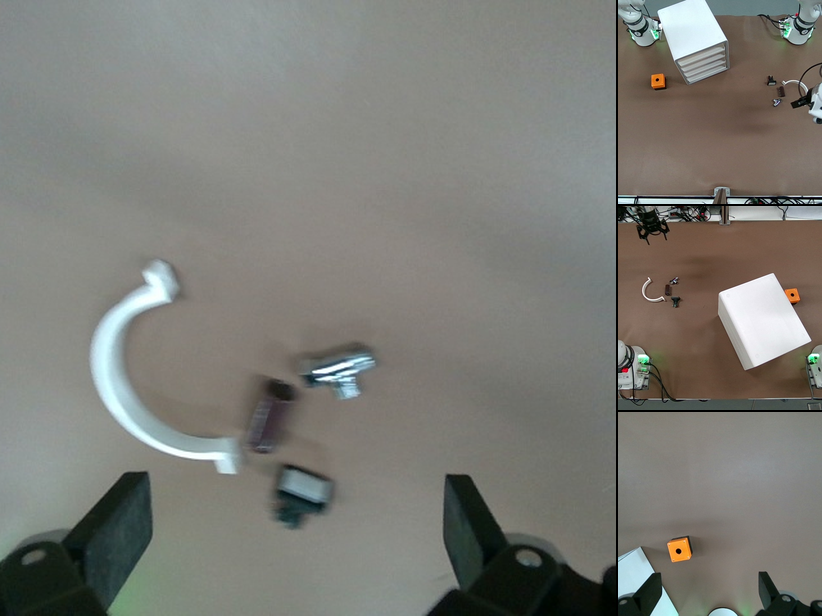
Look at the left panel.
Prompt: For the white curved clip at x=120, y=377, what's the left/right correction for the gripper?
Response: 17.9 cm to the left

Prompt: Compute the distance along the gripper's forward axis from the finger tips to the white curved clip at x=120, y=377.
Response: 28.6 cm

